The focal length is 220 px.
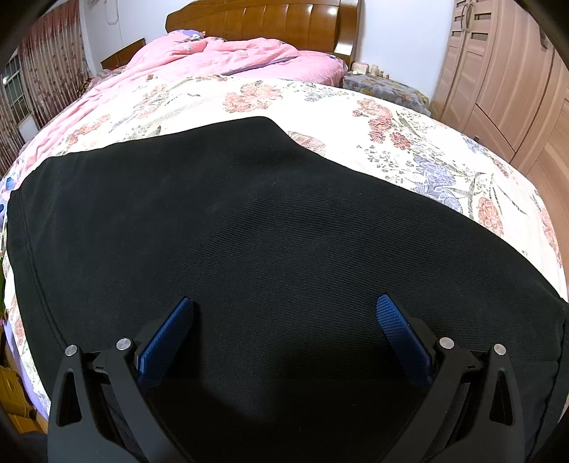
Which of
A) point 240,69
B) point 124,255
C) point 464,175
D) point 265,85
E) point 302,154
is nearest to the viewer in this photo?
point 124,255

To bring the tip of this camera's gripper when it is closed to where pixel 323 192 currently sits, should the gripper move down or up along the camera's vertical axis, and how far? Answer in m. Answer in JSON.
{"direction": "up", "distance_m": 0.062}

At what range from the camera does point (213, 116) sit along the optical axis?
243 mm

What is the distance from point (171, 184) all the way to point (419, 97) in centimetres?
144.2

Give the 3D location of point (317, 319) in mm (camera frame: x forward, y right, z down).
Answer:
(99, 15, 40)

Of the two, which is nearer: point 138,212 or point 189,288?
point 189,288

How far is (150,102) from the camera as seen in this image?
0.31m

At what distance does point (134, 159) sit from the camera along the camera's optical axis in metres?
0.17

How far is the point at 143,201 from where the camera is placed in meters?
0.14

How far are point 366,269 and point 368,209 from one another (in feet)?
0.12

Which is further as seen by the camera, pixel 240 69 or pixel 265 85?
pixel 240 69

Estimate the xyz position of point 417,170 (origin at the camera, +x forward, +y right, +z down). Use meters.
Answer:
(0.183, 0.130, -0.064)

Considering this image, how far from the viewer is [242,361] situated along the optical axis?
9.0 cm

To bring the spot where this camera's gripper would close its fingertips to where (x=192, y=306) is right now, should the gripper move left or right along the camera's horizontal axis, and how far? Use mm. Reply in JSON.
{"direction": "left", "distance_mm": 48}

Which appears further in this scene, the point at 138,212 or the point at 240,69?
the point at 240,69

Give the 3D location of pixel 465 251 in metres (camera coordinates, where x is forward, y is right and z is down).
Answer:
(0.109, 0.118, 0.011)

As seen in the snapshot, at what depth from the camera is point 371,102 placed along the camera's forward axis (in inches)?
10.60

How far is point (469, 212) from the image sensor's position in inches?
6.08

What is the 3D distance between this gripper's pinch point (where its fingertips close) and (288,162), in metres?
0.09

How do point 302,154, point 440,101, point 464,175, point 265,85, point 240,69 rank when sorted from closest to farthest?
point 302,154, point 464,175, point 265,85, point 240,69, point 440,101

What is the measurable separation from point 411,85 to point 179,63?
1.44 m

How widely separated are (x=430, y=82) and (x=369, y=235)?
5.395ft

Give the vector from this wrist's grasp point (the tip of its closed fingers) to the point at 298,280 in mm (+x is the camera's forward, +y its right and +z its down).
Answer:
(-20, 5, -14)

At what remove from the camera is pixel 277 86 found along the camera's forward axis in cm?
29.5

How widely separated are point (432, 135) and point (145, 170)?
34.1 centimetres

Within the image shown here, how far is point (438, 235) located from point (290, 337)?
0.11 metres

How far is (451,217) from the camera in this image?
122 millimetres
